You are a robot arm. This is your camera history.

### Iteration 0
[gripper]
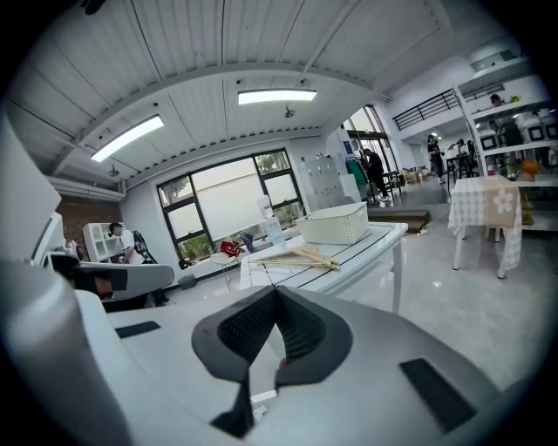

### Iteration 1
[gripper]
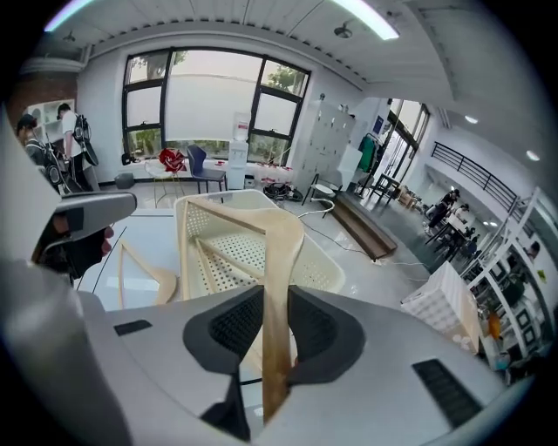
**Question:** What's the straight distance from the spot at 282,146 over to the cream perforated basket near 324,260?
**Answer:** 3.04 metres

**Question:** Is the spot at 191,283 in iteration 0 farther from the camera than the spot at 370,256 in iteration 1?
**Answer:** yes

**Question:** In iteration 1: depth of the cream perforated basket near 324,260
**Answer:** 0.25 metres

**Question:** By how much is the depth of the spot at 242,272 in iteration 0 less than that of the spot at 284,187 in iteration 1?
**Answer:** 1.79 metres

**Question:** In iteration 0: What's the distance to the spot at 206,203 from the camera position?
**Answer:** 3.04 metres

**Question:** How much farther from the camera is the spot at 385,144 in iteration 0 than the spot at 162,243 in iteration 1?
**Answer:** 3.61 metres

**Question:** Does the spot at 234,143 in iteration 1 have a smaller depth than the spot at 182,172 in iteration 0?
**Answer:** yes

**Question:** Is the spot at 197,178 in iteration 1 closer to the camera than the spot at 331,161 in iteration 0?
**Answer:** yes

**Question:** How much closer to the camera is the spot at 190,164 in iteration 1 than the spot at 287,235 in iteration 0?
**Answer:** 1.64 metres

